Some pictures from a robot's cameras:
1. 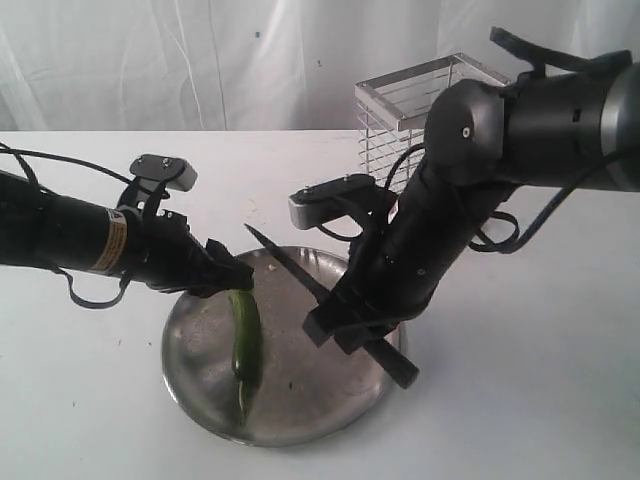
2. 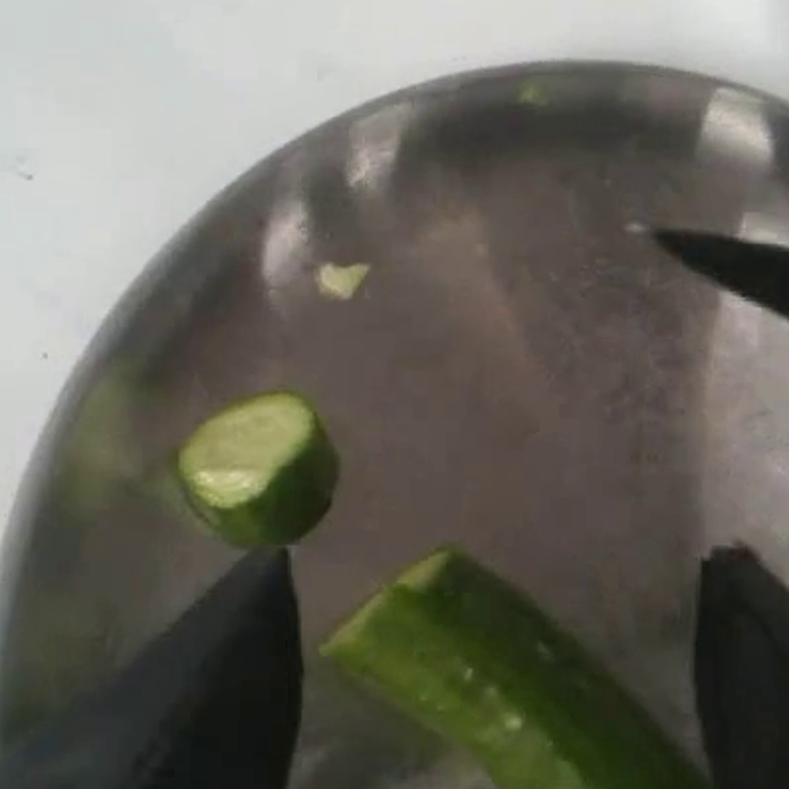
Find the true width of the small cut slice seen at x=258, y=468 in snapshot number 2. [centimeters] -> approximately 2.7cm
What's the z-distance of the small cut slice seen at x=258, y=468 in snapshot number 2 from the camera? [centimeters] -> approximately 17.2cm
